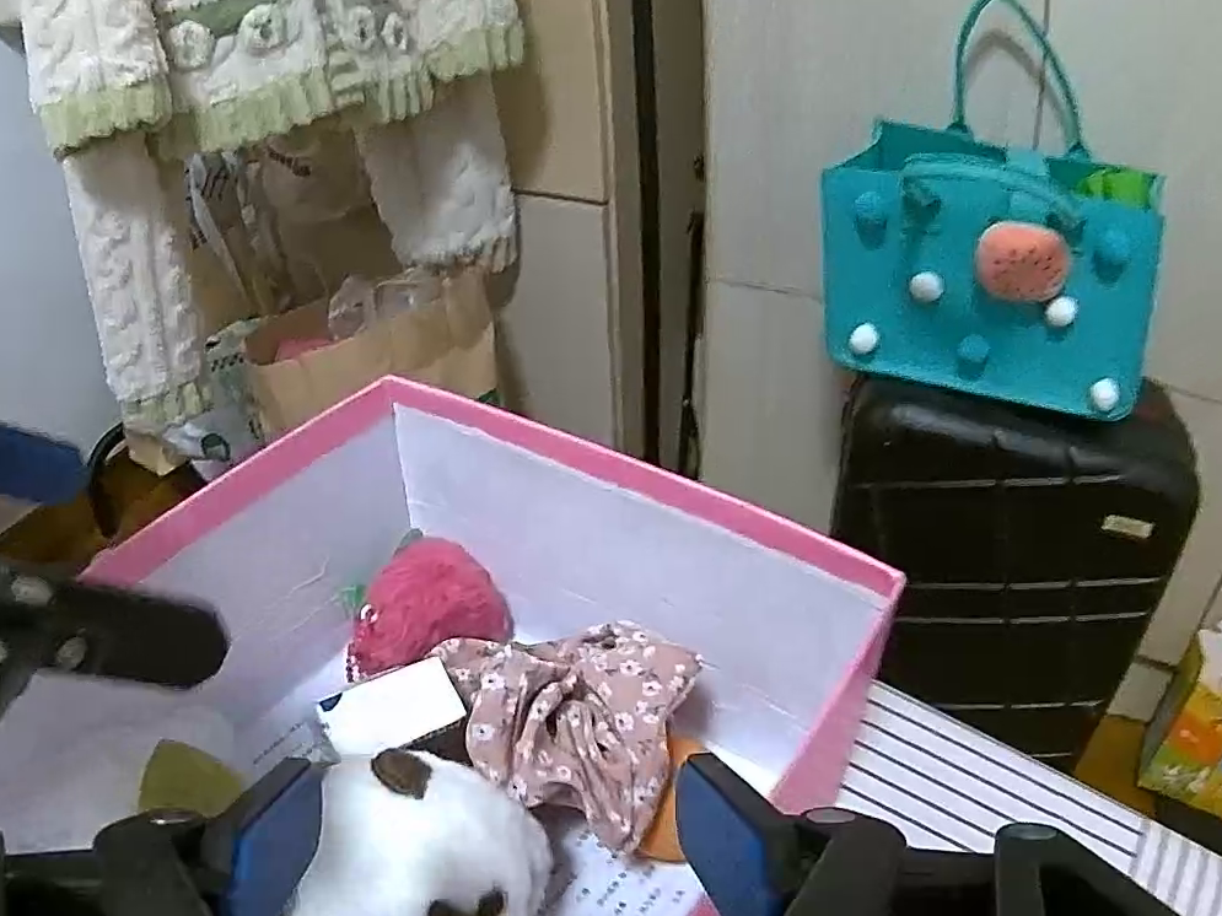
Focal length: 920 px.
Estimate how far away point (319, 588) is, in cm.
35.3
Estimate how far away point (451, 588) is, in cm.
33.2
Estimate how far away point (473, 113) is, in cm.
105.0
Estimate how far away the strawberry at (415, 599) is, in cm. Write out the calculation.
Real size ~ 5.3 cm
Endpoints: (357, 616), (493, 578)
Size in the image = sqrt((493 - 357)**2 + (616 - 578)**2) = 141 px
Depth = focal length * real size / size in the image = 920 * 5.3 / 141 = 34.6 cm
